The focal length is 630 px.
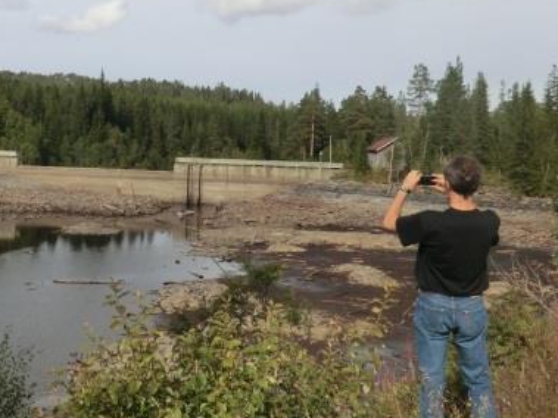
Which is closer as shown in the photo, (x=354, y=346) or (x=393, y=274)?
(x=354, y=346)

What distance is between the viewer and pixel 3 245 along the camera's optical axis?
37422mm

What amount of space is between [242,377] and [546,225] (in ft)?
152

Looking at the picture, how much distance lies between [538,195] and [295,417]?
61.9 m

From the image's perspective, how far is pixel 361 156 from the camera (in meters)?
73.6

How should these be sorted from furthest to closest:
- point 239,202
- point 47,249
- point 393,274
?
point 239,202
point 47,249
point 393,274

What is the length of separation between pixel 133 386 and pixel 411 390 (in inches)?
136

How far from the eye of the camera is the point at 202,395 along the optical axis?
4380mm

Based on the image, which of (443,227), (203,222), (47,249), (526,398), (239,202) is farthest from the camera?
(239,202)

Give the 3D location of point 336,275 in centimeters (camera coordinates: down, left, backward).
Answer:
(311, -262, -3035)

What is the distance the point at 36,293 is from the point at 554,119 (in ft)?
219

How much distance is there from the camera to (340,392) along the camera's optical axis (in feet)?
17.4

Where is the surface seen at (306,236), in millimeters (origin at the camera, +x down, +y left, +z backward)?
(1788, -1792, -42997)

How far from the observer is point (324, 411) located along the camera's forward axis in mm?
5230

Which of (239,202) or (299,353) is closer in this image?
(299,353)

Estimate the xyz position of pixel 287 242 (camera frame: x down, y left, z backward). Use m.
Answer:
(2.07, -0.49, -40.70)

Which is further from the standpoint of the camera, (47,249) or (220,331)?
(47,249)

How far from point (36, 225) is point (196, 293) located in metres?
26.7

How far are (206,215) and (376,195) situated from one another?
15.8m

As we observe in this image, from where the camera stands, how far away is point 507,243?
41.8 m

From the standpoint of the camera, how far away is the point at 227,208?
195 ft

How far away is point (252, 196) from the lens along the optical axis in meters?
64.5

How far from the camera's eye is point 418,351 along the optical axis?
4872 mm
